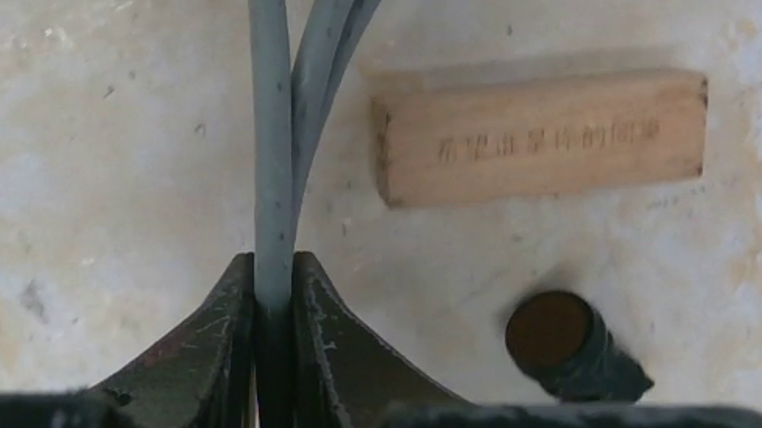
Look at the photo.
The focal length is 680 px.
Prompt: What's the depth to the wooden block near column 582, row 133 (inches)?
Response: 6.0 in

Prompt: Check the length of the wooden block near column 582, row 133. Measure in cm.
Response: 7.7 cm

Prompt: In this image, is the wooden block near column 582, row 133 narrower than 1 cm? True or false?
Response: false

